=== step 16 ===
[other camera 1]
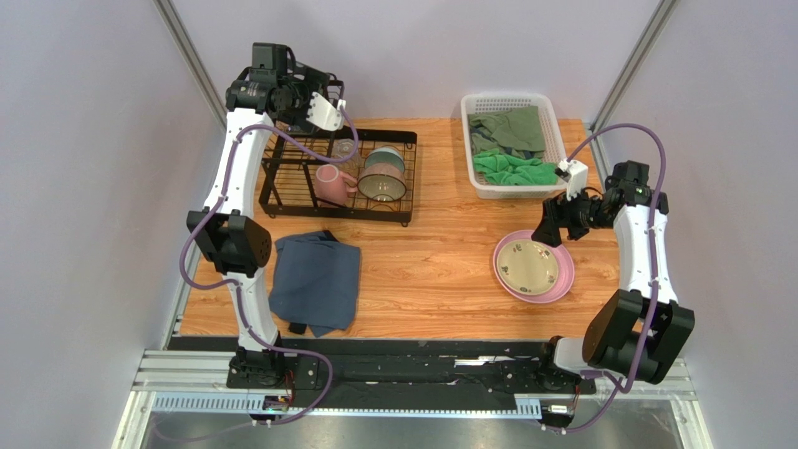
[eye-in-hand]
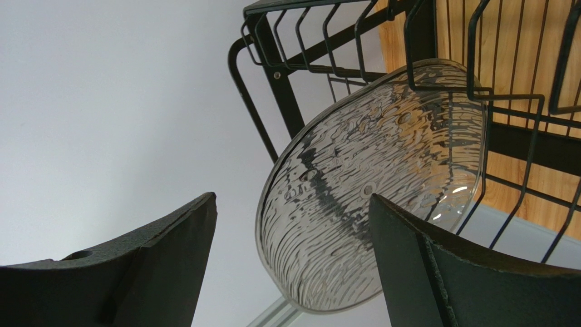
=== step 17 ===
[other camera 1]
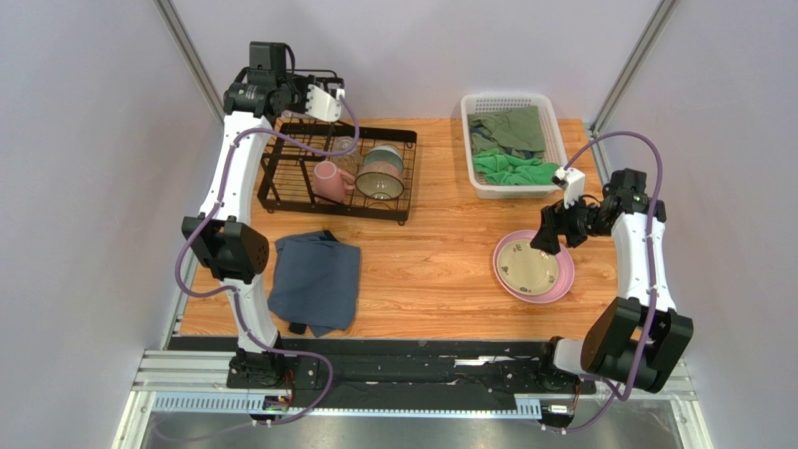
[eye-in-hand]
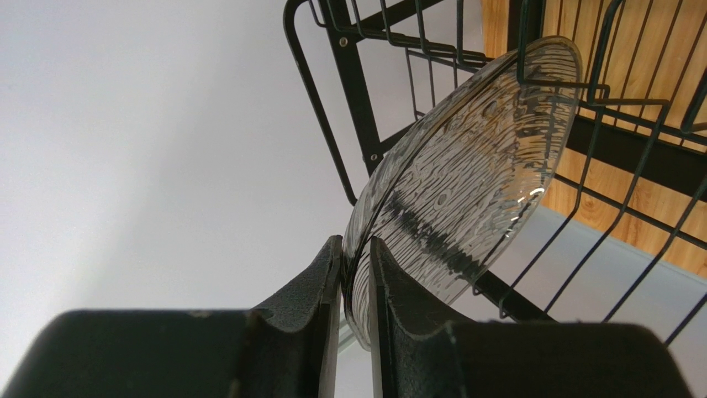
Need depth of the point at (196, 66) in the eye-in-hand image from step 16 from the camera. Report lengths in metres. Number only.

0.312

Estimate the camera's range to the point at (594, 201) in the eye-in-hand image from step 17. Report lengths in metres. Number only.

0.432

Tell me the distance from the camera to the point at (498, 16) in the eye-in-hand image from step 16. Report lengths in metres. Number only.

0.295

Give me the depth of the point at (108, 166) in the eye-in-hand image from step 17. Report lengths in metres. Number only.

0.280

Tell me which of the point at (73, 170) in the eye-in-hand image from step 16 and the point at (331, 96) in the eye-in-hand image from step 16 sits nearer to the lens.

point at (73, 170) in the eye-in-hand image from step 16

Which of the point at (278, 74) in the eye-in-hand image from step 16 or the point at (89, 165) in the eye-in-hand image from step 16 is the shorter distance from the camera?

point at (278, 74) in the eye-in-hand image from step 16

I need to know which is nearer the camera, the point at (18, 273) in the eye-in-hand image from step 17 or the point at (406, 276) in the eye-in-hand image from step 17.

point at (406, 276) in the eye-in-hand image from step 17

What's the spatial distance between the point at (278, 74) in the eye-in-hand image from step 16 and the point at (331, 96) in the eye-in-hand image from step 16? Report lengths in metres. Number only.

0.194

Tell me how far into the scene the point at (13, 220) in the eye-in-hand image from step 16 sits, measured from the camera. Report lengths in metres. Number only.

0.270

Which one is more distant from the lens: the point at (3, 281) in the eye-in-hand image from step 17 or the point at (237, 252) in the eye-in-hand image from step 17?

point at (237, 252) in the eye-in-hand image from step 17

